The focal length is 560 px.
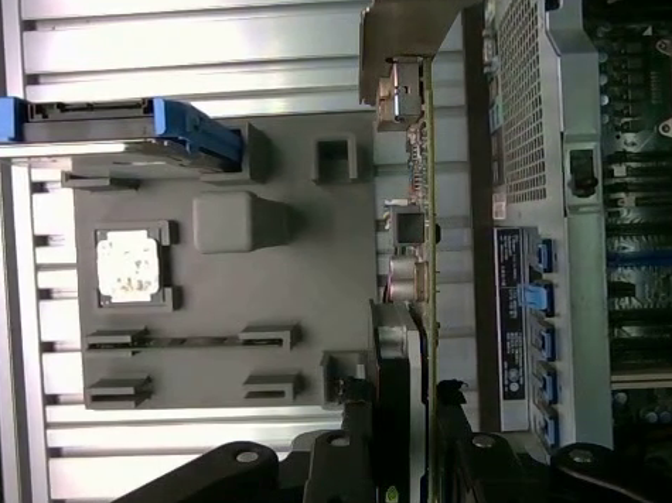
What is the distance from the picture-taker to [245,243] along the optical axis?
0.860 feet

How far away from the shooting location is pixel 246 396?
39.2 centimetres

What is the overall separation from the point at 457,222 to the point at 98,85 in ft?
0.928

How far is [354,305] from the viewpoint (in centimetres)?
40.2

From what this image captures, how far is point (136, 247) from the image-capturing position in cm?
39.5

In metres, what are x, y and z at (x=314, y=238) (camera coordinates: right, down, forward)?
(-0.015, -0.010, 0.402)

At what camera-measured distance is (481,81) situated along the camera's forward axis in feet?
1.212

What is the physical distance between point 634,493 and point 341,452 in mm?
51

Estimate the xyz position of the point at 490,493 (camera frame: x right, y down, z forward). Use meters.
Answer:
(0.025, 0.039, 0.089)

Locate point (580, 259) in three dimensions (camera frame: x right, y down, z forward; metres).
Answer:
(0.102, 0.003, 0.226)

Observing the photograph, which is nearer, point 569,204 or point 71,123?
point 569,204

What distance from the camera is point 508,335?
0.380 metres

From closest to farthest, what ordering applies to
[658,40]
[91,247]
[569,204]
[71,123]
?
[569,204]
[71,123]
[658,40]
[91,247]

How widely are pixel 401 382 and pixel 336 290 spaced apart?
26.2cm

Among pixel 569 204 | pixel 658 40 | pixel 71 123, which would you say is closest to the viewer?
pixel 569 204

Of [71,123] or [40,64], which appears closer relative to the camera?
[71,123]

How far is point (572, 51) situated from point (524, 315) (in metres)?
0.203

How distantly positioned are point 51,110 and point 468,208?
0.264 meters

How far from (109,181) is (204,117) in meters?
0.115

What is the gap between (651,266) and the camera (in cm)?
36.5

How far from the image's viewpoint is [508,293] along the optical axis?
37.9 cm

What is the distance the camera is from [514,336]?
38.0cm

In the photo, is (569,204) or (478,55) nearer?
(569,204)
